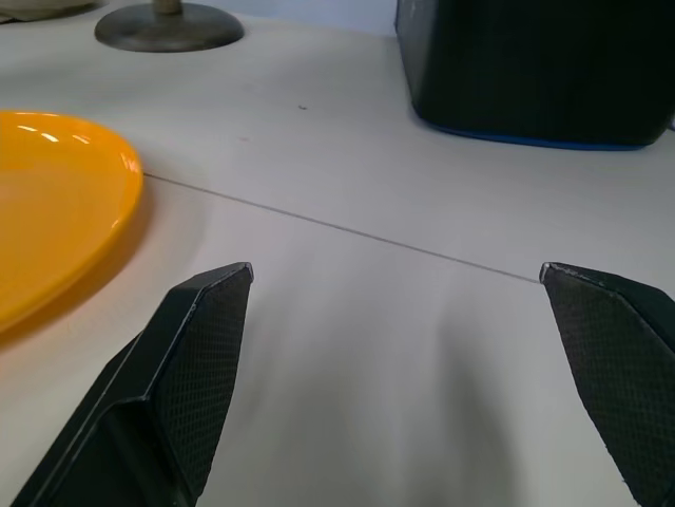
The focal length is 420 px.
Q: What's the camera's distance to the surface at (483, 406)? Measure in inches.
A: Estimated at 5.6in.
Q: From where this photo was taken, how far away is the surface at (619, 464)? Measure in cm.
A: 7.4cm.
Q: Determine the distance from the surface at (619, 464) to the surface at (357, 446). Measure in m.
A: Roughly 0.074m.
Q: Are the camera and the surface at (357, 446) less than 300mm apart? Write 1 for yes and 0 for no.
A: 1
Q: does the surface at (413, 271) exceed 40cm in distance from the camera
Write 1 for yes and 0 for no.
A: 0
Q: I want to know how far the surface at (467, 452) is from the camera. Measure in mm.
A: That's 131mm.
